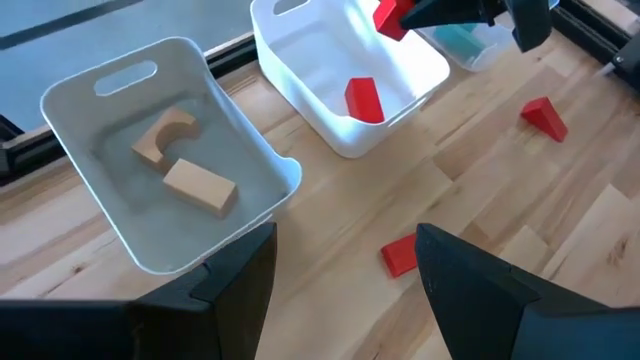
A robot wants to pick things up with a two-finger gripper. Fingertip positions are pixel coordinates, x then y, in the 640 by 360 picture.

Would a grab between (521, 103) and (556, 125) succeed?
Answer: No

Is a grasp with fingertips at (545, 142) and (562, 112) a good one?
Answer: Yes

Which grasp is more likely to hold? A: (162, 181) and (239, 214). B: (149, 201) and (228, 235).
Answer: A

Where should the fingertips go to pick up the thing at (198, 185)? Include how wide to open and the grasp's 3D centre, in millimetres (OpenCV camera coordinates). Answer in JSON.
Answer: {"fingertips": [[188, 216], [217, 172]], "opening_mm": 54, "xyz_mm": [-118, 10, 323]}

